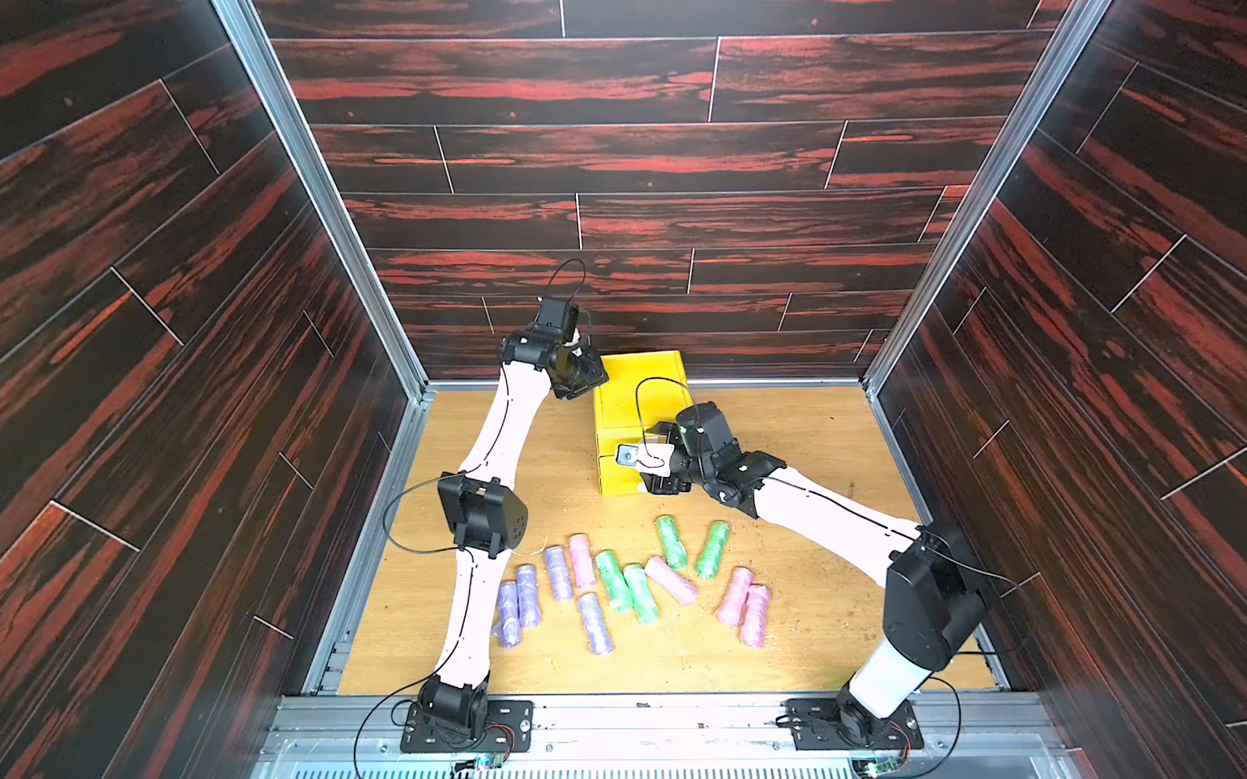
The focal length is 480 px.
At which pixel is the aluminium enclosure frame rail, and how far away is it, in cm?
(999, 731), 74.5 cm
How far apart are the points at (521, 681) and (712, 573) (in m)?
0.384
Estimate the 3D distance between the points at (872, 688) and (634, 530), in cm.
48.5
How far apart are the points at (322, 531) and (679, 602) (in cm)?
67.5
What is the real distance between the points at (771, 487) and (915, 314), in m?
0.747
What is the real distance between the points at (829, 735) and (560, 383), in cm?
70.1
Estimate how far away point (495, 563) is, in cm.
64.8
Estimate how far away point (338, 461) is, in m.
0.934
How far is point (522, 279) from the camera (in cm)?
101.0
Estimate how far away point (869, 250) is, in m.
0.982
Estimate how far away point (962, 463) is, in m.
0.935
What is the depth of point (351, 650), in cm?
83.5
